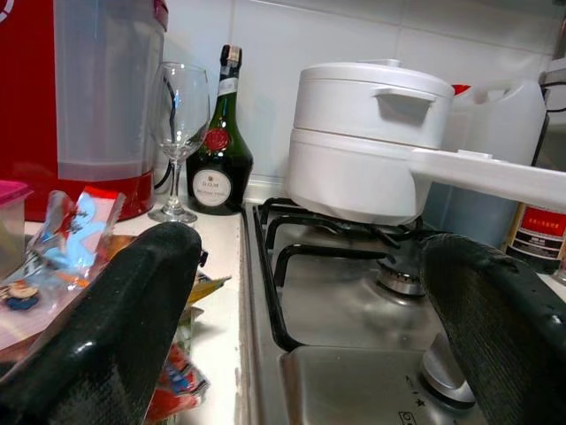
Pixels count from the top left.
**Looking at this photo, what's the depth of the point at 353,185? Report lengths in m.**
0.396 m, roughly.

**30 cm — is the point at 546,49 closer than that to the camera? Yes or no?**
No.

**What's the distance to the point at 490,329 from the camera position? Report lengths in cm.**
The camera is 7.2 cm from the point at 490,329.

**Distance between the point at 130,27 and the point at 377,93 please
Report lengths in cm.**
27.6 cm

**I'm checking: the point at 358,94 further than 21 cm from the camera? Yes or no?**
Yes.

